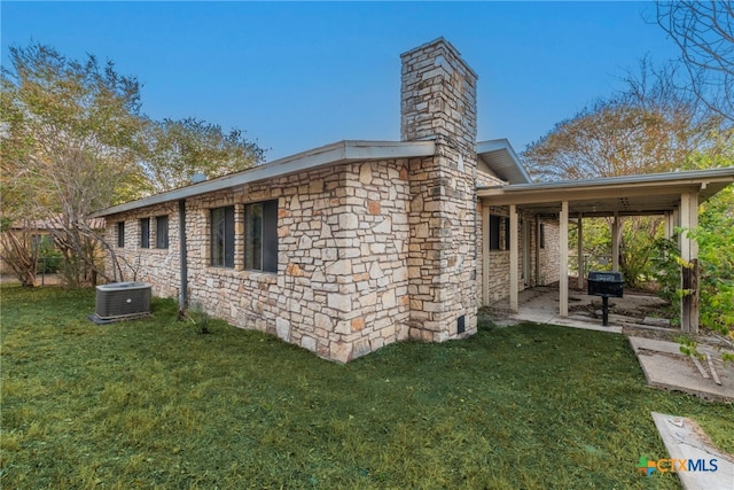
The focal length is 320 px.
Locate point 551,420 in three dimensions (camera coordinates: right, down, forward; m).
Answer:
(1.64, 1.56, 2.85)

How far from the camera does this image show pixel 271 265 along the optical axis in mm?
5426

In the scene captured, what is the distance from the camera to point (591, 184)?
567 centimetres

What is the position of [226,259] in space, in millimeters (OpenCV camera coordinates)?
(-2893, 307, 6574)

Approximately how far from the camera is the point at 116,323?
6.26 m

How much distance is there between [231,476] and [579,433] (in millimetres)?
2742

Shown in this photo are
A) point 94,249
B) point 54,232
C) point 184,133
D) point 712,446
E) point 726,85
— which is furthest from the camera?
point 184,133

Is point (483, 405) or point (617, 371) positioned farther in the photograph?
point (617, 371)

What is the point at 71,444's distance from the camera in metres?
2.46

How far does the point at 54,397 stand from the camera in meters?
3.22

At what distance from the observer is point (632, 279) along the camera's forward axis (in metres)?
10.9

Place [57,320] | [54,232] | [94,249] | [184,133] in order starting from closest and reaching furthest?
[57,320], [54,232], [94,249], [184,133]

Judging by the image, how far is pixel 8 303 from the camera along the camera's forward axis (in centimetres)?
800

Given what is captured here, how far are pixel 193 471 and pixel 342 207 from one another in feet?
9.67

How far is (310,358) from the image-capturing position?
4312mm

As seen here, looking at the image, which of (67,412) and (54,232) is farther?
(54,232)

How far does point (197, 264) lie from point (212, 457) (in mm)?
5523

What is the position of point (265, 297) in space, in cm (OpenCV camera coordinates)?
(-170, 88, 535)

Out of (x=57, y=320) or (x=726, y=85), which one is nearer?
(x=726, y=85)

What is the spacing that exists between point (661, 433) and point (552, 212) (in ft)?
29.8

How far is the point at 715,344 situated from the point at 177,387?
7435 mm

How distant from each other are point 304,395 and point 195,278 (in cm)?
507

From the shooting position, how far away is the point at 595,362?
13.8 ft
